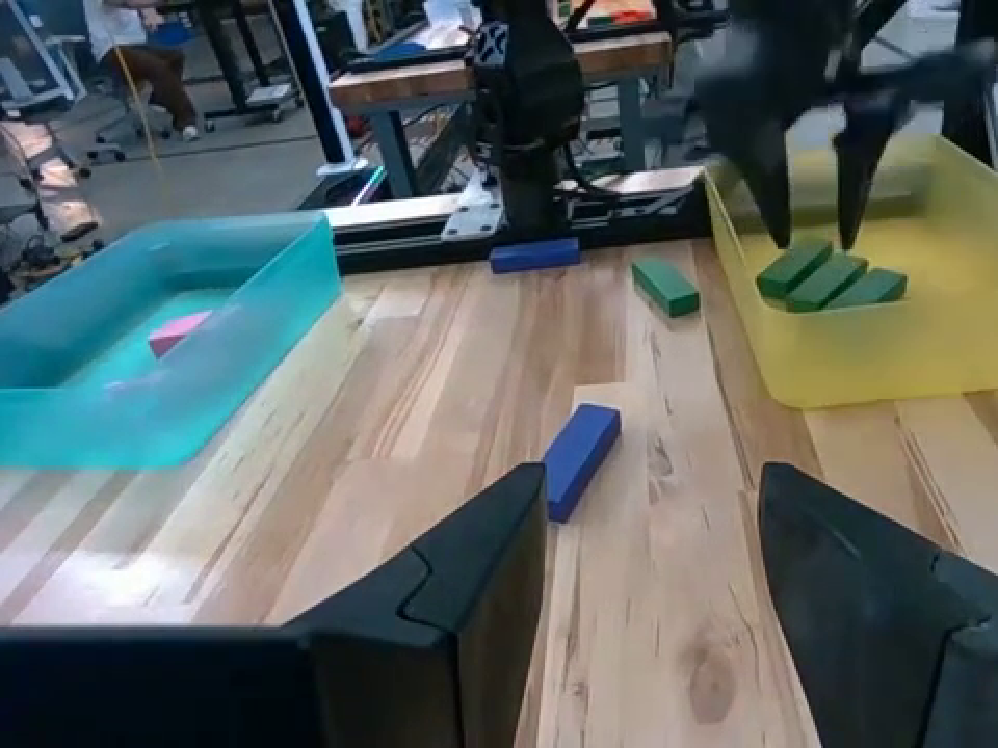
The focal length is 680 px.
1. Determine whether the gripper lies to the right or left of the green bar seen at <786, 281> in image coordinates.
Left
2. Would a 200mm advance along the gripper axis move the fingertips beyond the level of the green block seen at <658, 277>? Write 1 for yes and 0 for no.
0
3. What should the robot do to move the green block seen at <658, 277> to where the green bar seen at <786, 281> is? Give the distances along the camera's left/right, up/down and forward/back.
86mm to the right / 9mm down / 39mm back
